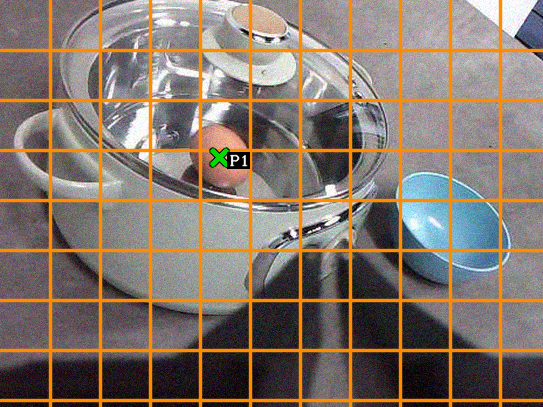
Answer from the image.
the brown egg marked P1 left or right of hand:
left
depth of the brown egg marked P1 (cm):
40.6
